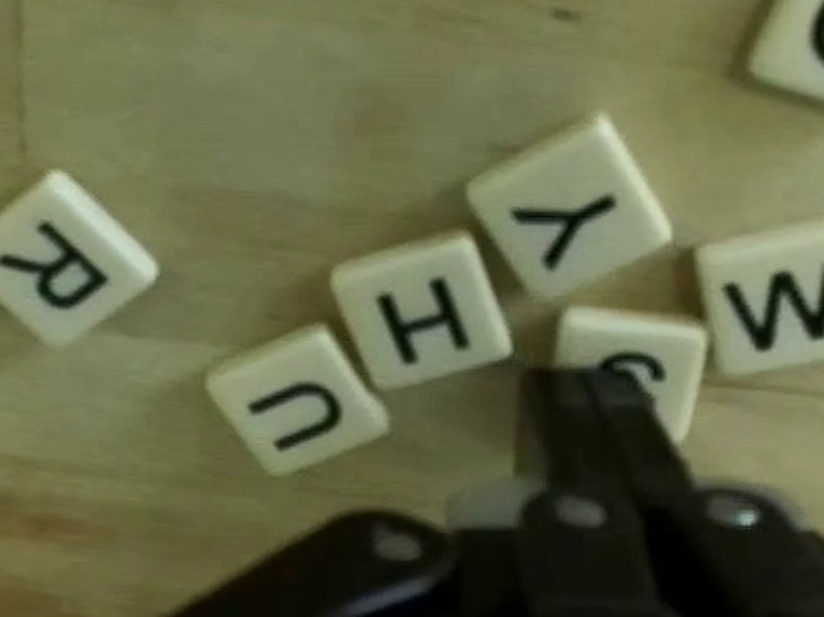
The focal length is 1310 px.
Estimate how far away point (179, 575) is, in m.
0.199
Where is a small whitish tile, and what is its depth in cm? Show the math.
Pixel: (52, 259)
Endpoints: (4, 208), (110, 314)
Size in the image = √((110 − 4)² + (314 − 208)²) = 150 px
Actual size ≈ 1.9 cm
Distance from the camera = focal length × actual size / size in the image = 1310 × 1.9 / 150 = 16.6 cm
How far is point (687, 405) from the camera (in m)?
0.173
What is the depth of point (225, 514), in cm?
19.1
